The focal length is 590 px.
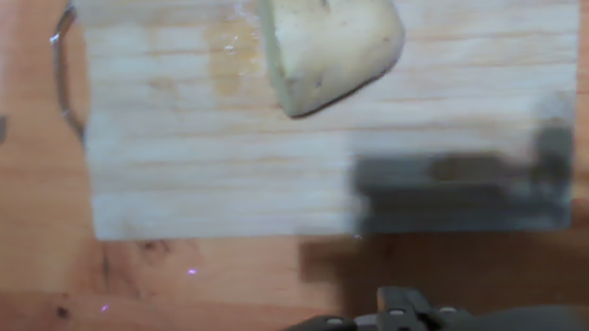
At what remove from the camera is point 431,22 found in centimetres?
38.4

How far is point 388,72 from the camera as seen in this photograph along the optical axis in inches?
15.47

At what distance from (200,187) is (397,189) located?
0.14 m

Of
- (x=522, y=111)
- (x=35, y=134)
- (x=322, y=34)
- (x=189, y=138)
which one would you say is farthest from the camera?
(x=35, y=134)

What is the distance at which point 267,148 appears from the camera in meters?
0.41

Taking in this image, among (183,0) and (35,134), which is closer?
(183,0)

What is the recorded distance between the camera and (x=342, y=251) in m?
0.43

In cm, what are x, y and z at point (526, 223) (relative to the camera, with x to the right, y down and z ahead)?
(16.0, 4.0, 40.6)

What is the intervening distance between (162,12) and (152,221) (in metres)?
0.15

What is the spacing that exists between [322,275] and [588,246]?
0.618ft

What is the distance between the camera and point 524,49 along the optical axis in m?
0.38

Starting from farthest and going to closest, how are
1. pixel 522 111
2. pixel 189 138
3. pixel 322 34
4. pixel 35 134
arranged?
1. pixel 35 134
2. pixel 189 138
3. pixel 522 111
4. pixel 322 34

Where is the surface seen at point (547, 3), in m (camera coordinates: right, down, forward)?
(0.161, -0.103, 0.376)

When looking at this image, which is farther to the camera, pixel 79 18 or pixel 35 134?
pixel 35 134

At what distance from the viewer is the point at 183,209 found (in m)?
0.43

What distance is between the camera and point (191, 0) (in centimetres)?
39.7

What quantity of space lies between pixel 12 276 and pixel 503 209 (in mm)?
373

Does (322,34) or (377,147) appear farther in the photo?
(377,147)

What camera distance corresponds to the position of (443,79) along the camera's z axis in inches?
15.38

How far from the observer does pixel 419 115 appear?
397 millimetres

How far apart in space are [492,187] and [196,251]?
0.22 meters

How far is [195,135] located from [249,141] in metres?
0.04

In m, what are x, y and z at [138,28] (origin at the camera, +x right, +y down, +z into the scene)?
(-0.106, -0.093, 0.404)
